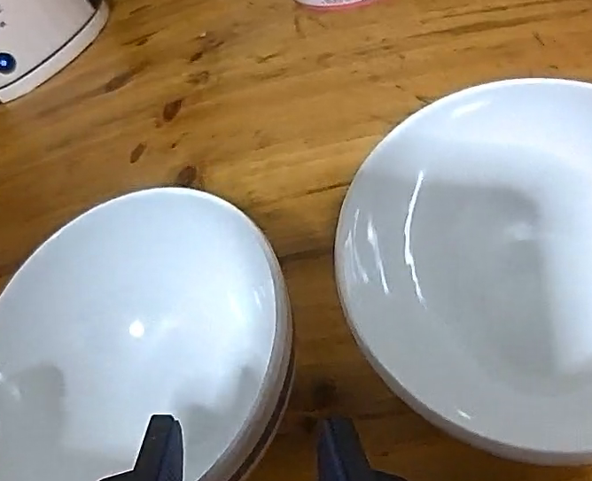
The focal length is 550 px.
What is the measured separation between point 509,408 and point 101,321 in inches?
5.17

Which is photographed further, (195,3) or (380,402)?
(195,3)

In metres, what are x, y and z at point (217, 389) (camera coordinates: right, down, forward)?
(-0.024, 0.045, 0.161)

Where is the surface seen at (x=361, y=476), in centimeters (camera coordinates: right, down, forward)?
(1.3, 4.3, 9.5)

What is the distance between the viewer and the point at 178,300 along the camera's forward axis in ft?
0.565

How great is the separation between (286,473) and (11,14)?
402mm

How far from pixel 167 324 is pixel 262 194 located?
0.093 m

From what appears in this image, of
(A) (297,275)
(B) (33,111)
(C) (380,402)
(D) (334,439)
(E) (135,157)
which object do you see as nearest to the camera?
(D) (334,439)

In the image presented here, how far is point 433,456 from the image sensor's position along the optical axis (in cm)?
15.7

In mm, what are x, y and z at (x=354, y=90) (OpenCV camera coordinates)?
(30, -77, 272)

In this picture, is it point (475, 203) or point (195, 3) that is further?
point (195, 3)

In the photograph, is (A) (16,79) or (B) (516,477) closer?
(B) (516,477)

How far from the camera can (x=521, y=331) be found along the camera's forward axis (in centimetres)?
15.1

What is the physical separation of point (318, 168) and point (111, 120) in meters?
0.163

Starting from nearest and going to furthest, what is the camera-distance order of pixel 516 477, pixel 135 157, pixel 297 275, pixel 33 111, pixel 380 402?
pixel 516 477 < pixel 380 402 < pixel 297 275 < pixel 135 157 < pixel 33 111

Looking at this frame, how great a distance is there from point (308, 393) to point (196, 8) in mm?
328

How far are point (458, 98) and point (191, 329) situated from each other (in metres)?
0.110

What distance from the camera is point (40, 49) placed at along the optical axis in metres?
0.402

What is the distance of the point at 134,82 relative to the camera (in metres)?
0.355

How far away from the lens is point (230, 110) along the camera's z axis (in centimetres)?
29.5

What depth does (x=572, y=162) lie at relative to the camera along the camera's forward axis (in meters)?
0.150

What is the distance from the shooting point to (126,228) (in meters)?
0.172

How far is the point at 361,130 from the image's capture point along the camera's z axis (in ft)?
0.829
